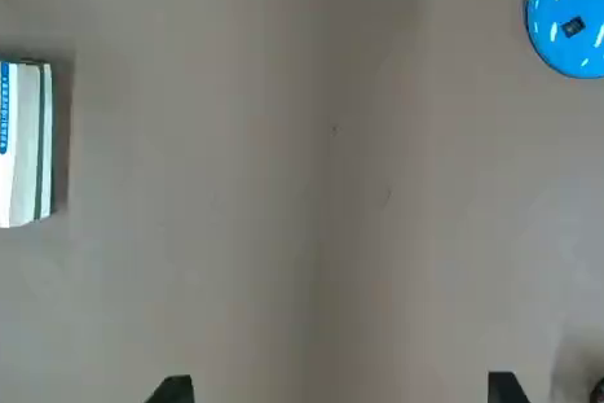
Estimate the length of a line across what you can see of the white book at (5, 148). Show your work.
Actual size ≈ 16.6 cm
Edge pixels: (5, 62), (5, 227)
Size in pixels = 227 - 62 = 165 px
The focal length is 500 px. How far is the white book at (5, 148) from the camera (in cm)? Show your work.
Distance = focal length * actual size / size in pixels = 500 * 16.6 / 165 = 50.3 cm
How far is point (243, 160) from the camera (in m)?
0.56
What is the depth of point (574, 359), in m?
0.60
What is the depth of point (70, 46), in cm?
54.2
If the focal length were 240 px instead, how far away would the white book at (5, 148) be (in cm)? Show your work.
Distance = focal length * actual size / size in pixels = 240 * 16.6 / 165 = 24.1 cm
